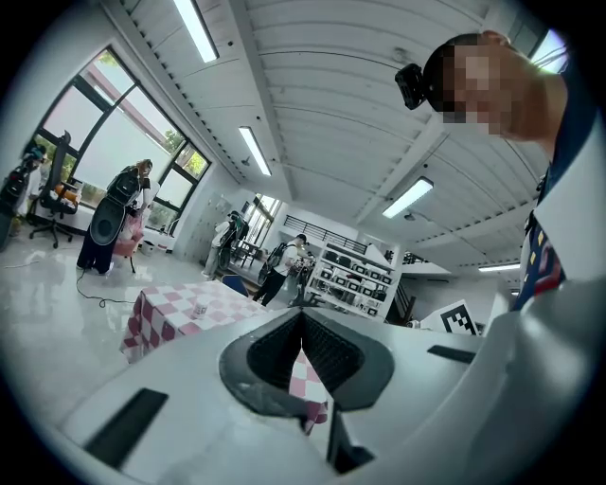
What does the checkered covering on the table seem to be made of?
It seems to be made of cloth.
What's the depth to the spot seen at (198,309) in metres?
0.46m or so.
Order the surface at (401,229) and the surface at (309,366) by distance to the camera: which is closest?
The surface at (309,366), it seems.
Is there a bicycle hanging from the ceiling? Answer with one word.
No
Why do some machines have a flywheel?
A flywheel stores rotational energy and helps keep the machine's speed steady.
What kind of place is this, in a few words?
A bright indoor workshop or lab
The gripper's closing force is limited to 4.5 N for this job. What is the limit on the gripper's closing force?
The closing force is limited to 4.5 N.
